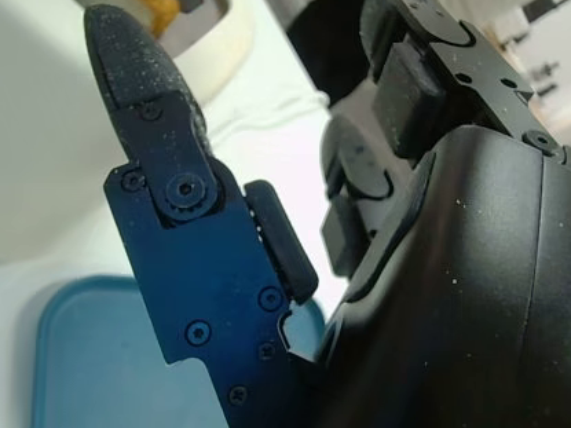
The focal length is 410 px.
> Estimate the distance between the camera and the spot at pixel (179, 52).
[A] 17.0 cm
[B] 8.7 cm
A
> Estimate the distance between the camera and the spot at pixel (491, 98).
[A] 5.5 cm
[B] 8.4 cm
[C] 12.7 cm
B
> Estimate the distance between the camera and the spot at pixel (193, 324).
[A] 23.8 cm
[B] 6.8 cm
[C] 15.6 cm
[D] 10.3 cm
B
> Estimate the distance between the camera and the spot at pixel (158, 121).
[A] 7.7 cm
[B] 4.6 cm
A
